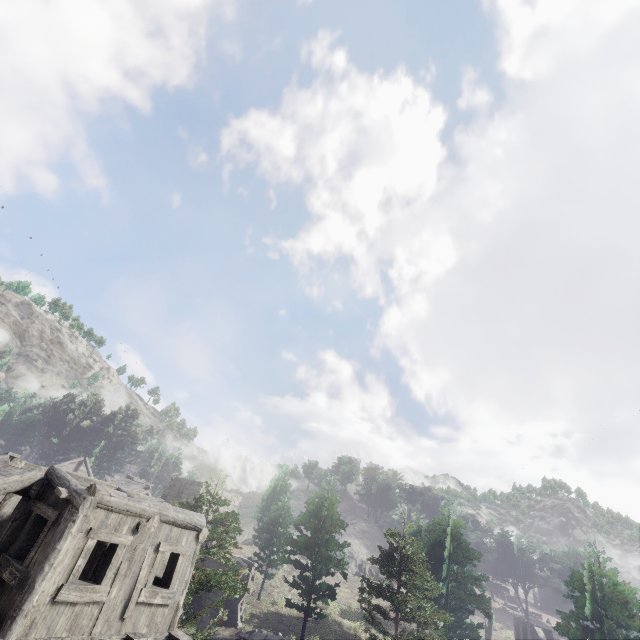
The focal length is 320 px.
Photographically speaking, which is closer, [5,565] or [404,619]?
[5,565]

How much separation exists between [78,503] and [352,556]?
57.2 meters

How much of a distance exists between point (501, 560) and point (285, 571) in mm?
43932

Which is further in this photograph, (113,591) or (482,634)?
(482,634)

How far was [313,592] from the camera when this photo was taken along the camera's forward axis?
23.6 meters

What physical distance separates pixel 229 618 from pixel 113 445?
136 ft

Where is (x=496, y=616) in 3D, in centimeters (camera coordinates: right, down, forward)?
(2796, 4697, 5069)

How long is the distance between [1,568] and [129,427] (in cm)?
5772

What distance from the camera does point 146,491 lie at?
35438 millimetres

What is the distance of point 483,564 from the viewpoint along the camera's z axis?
6084 centimetres

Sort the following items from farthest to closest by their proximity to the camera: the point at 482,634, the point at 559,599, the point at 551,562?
1. the point at 559,599
2. the point at 551,562
3. the point at 482,634

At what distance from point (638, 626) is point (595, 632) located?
277 centimetres

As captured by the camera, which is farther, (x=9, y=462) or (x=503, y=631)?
(x=503, y=631)

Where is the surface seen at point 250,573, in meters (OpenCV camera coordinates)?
(-5.73, 20.91, 26.39)

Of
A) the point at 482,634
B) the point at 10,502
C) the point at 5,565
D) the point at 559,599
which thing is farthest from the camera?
the point at 559,599

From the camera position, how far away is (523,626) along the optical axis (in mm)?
36312

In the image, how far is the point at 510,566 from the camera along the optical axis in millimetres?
58656

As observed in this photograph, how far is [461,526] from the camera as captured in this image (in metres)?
27.7

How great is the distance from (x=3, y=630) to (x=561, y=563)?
8205 centimetres

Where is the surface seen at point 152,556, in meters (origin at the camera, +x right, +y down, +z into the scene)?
(-5.04, 7.12, 9.63)

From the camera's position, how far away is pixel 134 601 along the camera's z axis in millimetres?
8914

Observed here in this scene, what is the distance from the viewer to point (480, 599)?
2438cm

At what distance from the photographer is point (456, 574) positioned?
2591 centimetres
